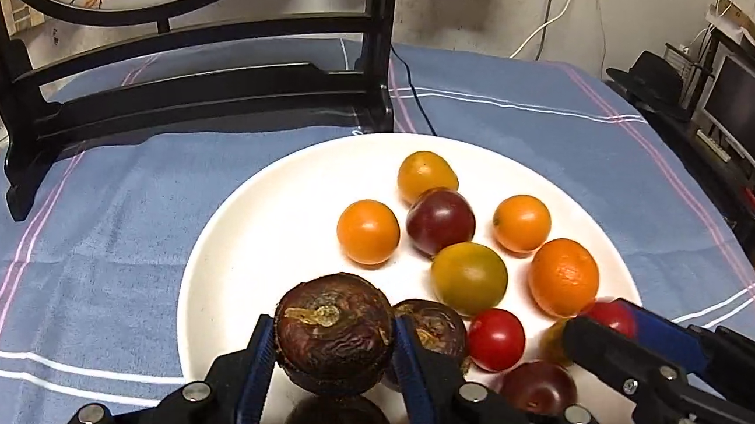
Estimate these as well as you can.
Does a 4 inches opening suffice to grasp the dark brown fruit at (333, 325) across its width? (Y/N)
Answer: Y
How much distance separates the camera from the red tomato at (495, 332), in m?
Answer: I'd estimate 0.146 metres.
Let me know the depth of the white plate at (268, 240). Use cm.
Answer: 20.5 centimetres.
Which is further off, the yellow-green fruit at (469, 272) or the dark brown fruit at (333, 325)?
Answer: I think the yellow-green fruit.
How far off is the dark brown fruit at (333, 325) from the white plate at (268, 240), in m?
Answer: 0.108 metres
